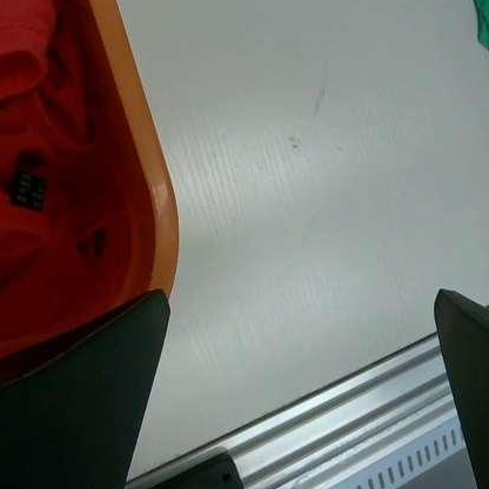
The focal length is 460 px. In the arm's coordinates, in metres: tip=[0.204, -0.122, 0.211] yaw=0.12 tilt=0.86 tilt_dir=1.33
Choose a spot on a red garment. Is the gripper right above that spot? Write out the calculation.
Red garment: at (13, 270)
Going straight down, the gripper lands at: (197, 243)
Gap right in the image ≈ -0.106 m
Gap up in the image ≈ -0.005 m
Image right, in the arm's axes = (cos(yaw), sin(yaw)) = (cos(0.12), sin(0.12)) = (0.993, 0.120)
Image up, in the arm's axes = (-sin(yaw), cos(yaw)) = (-0.120, 0.993)
Move = gap right × image right + gap up × image up = -0.106 × (0.993, 0.120) + (-0.005) × (-0.120, 0.993) = (-0.105, -0.018) m
New position = tip + move = (0.204, -0.122) + (-0.105, -0.018) = (0.099, -0.140) m
Distance to move = √((-0.105)² + (-0.018)²) = 0.107 m
Lined up (within 0.02 m)? 0.107 ≥ 0.02, so no
